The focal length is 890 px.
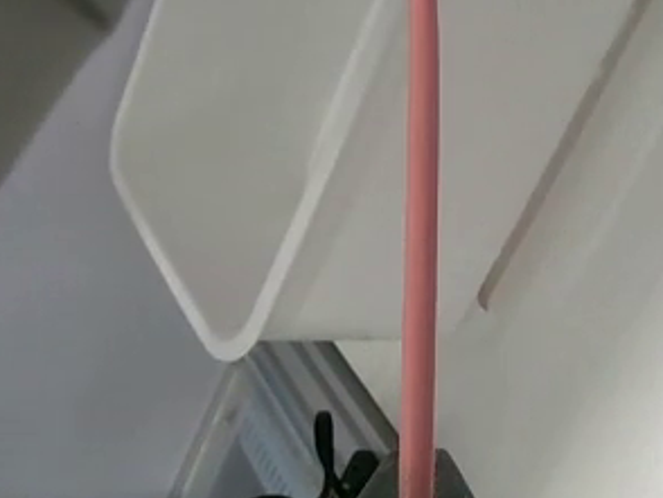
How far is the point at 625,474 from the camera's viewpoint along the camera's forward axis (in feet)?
1.436

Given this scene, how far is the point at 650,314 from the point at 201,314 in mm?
240

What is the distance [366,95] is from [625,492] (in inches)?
9.41

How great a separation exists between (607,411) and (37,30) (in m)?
0.362

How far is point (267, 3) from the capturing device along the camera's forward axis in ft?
2.102

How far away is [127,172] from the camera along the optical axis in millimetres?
632

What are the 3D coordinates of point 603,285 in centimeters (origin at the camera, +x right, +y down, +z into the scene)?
(15.0, 2.0, 47.5)

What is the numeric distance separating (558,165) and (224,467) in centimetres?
43.8

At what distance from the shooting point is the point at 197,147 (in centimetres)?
65.9

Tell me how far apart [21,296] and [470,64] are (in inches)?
16.66

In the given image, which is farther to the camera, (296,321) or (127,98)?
(127,98)

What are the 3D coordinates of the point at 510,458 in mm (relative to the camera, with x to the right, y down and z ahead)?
(106, 124, 508)

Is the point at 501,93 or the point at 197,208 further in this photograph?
the point at 197,208

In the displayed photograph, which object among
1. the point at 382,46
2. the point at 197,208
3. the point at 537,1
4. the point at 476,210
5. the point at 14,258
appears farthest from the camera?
the point at 14,258

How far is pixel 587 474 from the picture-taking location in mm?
459

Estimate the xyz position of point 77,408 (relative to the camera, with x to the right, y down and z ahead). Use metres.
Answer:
(-0.214, 0.138, 0.770)

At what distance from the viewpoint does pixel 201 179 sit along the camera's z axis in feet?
2.133

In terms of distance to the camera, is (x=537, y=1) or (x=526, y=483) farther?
(x=526, y=483)

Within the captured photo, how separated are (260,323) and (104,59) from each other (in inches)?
11.15

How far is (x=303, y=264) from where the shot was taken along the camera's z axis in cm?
43.0

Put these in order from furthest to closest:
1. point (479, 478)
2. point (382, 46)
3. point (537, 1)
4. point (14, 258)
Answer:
point (14, 258) → point (479, 478) → point (537, 1) → point (382, 46)

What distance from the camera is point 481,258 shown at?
19.99 inches

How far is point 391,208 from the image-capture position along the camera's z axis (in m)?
0.446
